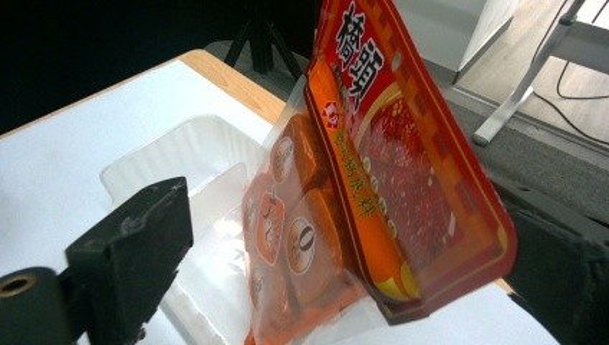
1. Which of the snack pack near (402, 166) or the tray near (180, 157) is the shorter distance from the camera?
the snack pack
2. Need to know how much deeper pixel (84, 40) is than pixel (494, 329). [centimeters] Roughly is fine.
approximately 77cm
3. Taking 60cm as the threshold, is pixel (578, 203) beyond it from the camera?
yes
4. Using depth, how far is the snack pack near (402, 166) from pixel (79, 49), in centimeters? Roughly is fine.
approximately 130cm
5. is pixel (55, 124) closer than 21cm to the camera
no
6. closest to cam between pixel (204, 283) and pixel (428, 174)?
pixel (428, 174)
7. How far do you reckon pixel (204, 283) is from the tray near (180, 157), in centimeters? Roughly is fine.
approximately 14cm
